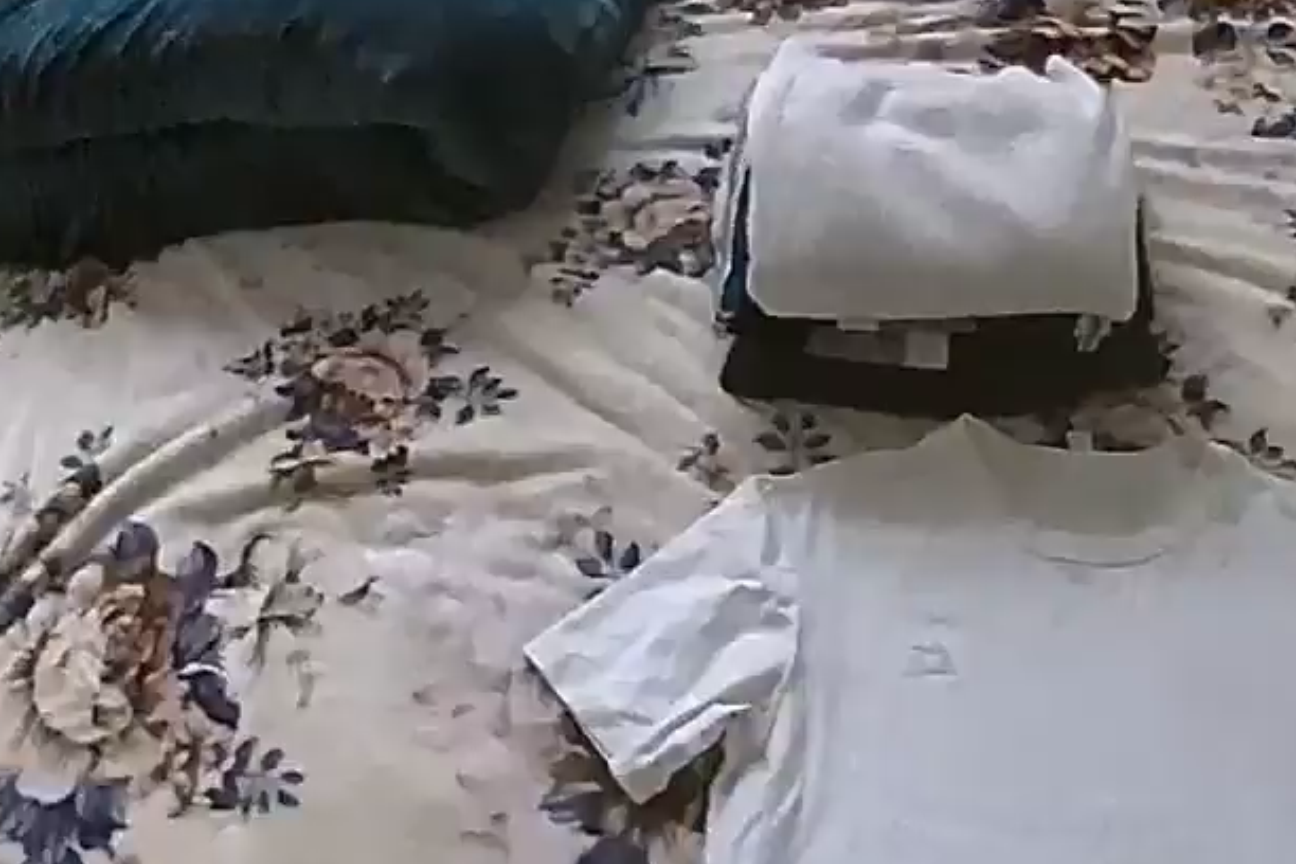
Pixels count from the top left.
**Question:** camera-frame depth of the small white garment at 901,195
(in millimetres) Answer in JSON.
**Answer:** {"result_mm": 817}

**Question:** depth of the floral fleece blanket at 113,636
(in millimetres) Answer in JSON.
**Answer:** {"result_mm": 824}

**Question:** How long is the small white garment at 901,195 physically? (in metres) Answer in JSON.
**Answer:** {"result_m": 0.267}

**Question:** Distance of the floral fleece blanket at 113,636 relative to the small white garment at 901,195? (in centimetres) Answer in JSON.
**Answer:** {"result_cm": 62.4}

